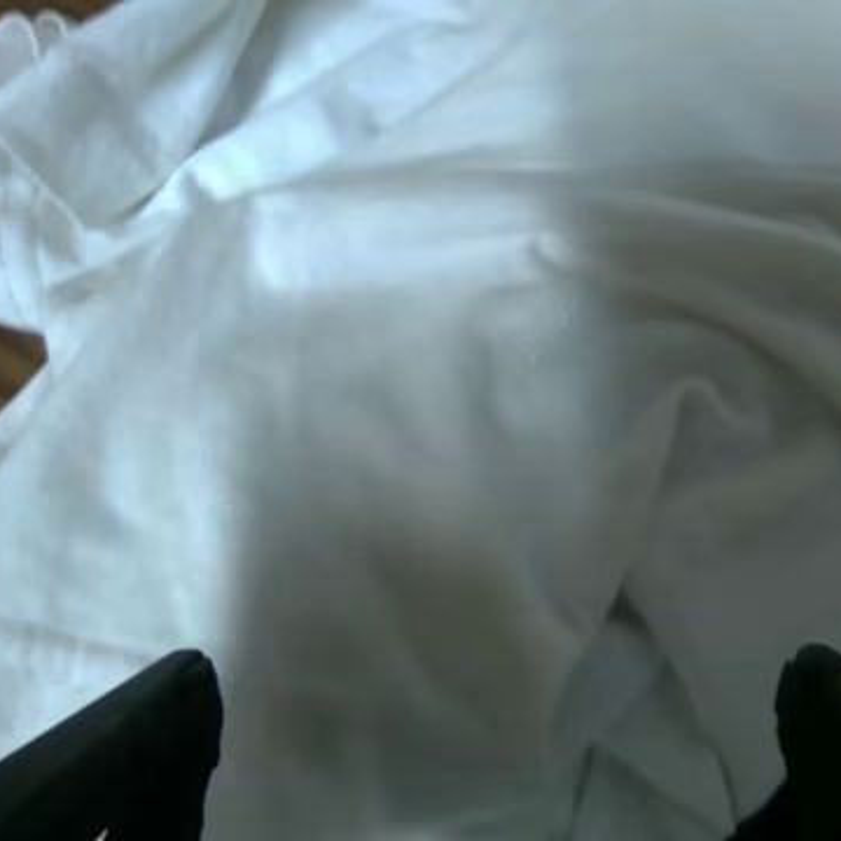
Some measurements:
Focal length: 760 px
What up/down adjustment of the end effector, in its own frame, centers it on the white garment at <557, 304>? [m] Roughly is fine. 0.03 up
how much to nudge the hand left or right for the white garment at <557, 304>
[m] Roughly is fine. 0.01 right
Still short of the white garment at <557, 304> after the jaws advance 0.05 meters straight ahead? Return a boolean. true
